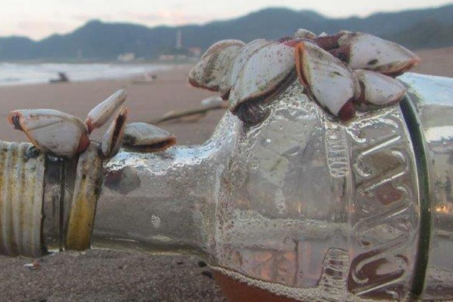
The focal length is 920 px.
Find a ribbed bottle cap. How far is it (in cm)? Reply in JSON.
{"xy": [12, 200], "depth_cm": 24.8}
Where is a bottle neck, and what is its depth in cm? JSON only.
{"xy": [162, 197], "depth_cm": 24.9}
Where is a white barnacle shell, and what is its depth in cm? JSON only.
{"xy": [375, 54], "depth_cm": 23.9}
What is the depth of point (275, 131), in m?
0.233
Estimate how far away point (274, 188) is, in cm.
22.9
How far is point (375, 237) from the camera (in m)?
0.224
